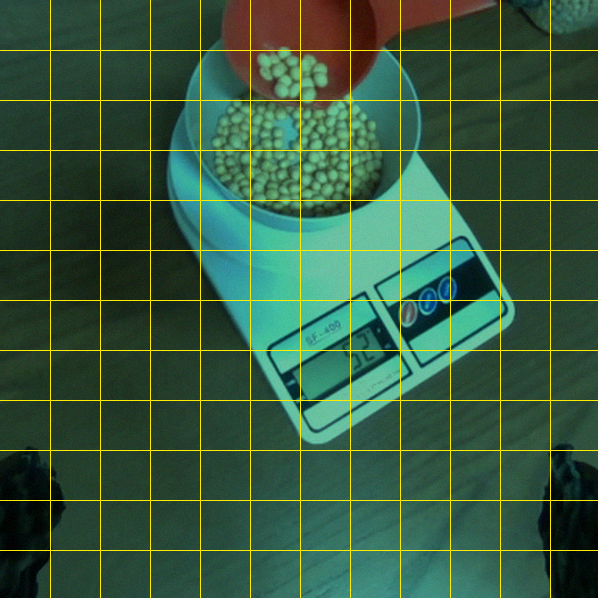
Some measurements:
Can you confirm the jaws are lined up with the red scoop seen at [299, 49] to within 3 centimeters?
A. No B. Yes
A
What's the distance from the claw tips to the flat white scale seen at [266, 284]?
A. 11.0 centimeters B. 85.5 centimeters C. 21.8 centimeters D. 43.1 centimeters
C
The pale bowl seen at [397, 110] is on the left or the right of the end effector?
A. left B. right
B
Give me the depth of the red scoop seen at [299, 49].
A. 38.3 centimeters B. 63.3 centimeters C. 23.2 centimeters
C
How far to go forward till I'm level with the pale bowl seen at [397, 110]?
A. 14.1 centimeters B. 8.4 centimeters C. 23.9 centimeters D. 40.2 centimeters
C
